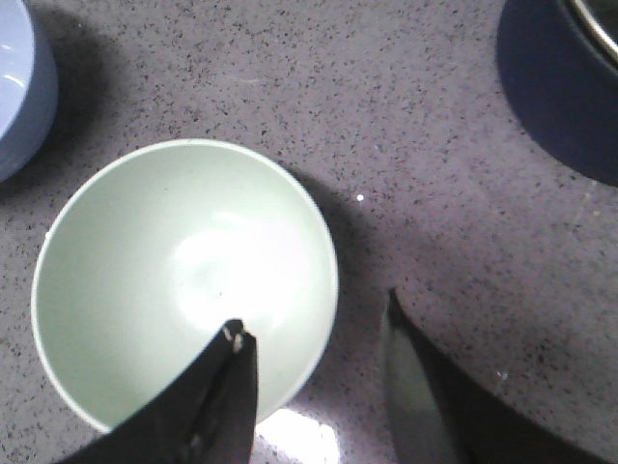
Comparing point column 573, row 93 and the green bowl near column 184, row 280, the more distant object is the green bowl near column 184, row 280.
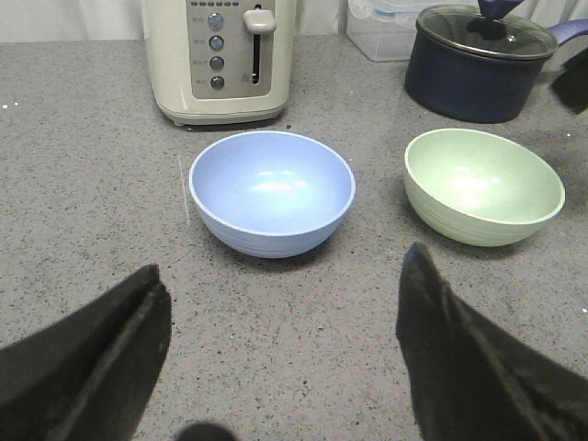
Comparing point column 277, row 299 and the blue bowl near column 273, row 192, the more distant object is the blue bowl near column 273, row 192.
